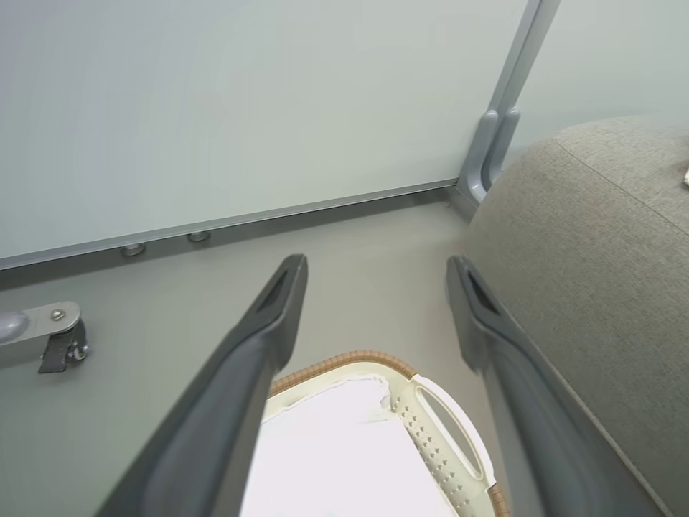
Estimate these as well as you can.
### What's the range from the camera to the point at [319, 388]? In centimeters, please. Just the number.
37.7

### What distance is the point at [210, 32] from the camera at? In centimeters, please. Just the number.
40.1

### How far off is the point at [116, 127] from whoever took this picture? In centimeters, please. Just the number.
43.6

### What depth does the camera see the point at [624, 98] at? In centimeters, please. Just the number.
81.0

### Verify: the point at [344, 48] has smaller depth from the camera than the point at [99, 77]. (Y/N)
N

